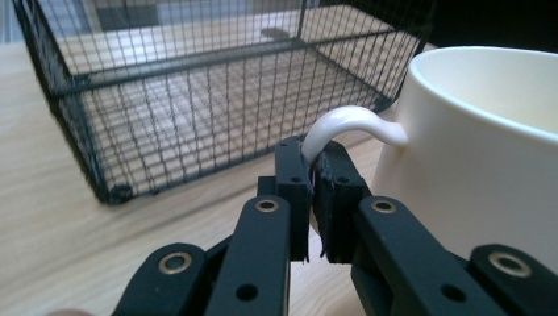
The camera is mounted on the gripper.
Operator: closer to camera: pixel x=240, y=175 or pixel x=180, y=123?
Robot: pixel x=240, y=175
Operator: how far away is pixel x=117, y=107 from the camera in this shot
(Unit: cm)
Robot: 29.9 cm
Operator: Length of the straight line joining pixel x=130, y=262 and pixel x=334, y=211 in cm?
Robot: 16.4 cm
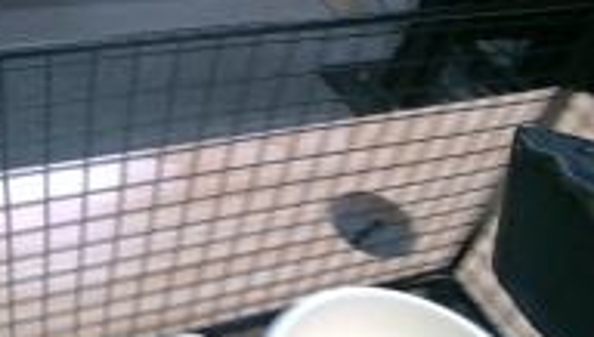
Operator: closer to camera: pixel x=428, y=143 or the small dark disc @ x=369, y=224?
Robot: the small dark disc @ x=369, y=224
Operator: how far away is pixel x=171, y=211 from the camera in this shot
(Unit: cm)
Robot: 35.8 cm
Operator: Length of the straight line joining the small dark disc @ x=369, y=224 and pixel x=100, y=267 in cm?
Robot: 15.4 cm
